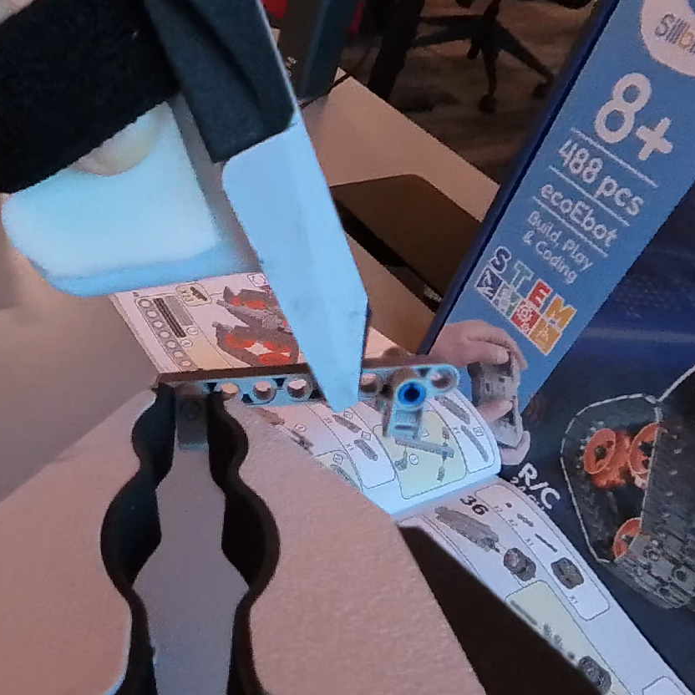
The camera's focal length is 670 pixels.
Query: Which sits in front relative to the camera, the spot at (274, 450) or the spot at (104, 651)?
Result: the spot at (104, 651)
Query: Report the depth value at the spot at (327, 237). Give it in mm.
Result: 130 millimetres
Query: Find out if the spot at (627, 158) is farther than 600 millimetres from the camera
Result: no
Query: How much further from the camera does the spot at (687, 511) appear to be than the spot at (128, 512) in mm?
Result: 180 millimetres
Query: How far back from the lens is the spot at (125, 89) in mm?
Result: 109 millimetres
